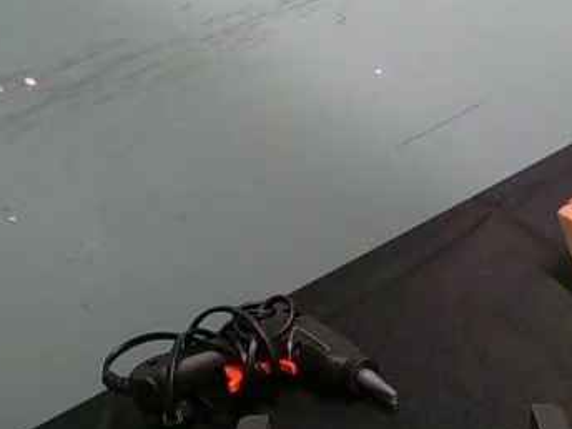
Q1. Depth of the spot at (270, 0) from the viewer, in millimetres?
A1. approx. 661 mm

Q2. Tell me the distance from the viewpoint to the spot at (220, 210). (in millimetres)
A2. approx. 734 mm

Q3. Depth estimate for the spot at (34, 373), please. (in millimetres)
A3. approx. 768 mm

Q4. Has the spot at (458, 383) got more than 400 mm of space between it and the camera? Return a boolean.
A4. false

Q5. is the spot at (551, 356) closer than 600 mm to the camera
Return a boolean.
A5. true

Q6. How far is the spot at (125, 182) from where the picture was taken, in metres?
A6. approx. 0.705 m

